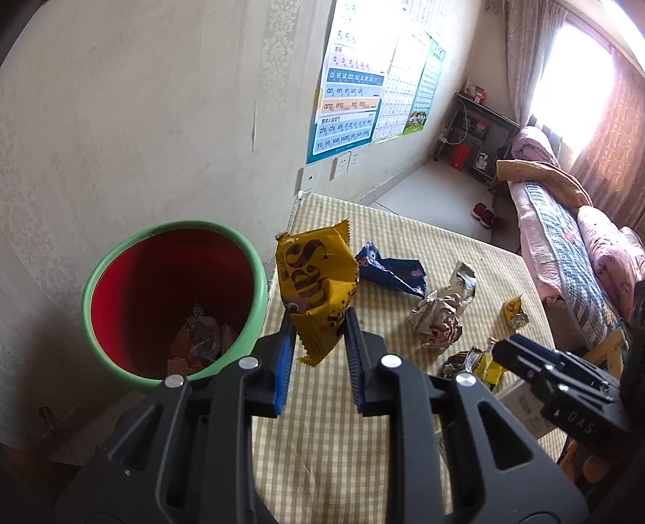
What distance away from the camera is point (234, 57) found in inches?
12.21

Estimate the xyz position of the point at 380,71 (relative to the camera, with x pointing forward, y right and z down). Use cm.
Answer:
(66.9, 20.4, -62.5)

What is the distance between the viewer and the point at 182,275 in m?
0.37

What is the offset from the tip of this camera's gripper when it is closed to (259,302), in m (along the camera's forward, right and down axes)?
(0.124, -0.066, 0.016)

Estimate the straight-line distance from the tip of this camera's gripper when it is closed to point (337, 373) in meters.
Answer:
0.15

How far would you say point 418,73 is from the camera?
889mm

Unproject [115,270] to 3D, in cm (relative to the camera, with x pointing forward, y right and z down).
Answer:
(26.1, -29.1, 2.4)

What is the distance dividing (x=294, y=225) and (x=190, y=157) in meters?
0.23

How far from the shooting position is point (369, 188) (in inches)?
48.06

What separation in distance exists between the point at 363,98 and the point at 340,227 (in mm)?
762

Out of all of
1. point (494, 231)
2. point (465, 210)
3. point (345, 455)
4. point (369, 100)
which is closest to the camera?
point (345, 455)

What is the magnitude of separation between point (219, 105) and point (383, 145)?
2.812 feet

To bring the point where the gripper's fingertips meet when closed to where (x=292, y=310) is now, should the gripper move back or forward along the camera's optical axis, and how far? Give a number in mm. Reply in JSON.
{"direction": "back", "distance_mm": 21}

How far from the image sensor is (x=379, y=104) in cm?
79.5

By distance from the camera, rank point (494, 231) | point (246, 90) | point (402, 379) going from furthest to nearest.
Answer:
point (494, 231) → point (246, 90) → point (402, 379)

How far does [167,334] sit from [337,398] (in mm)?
339

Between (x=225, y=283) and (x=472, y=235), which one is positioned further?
(x=472, y=235)

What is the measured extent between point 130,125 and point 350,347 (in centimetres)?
40.0

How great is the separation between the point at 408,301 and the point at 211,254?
295 millimetres

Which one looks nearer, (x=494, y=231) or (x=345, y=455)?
(x=345, y=455)

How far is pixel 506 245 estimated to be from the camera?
960 millimetres

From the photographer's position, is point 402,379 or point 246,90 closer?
point 402,379

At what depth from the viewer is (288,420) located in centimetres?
20.2

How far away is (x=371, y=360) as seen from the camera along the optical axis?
82mm

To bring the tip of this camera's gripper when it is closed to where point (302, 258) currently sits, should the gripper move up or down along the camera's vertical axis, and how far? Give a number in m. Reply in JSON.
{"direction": "up", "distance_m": 0.032}

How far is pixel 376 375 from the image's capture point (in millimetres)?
75

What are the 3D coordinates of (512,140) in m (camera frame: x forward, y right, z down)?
(1.592, 1.747, -1.036)
